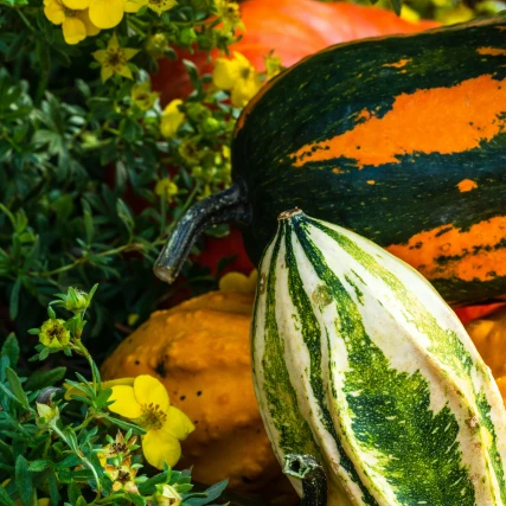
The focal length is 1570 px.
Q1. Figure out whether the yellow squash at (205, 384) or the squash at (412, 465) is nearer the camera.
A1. The squash

